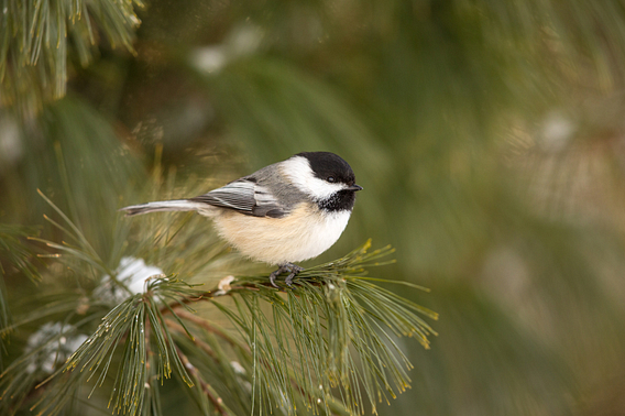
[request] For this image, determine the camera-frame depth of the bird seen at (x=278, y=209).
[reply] 32.1 centimetres
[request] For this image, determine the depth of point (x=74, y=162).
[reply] 35.9 centimetres
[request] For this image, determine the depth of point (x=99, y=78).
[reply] 42.4 centimetres
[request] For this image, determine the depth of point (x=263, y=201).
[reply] 32.7 centimetres
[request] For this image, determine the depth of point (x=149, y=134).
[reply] 44.4 centimetres
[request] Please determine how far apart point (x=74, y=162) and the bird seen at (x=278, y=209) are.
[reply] 13.2 centimetres
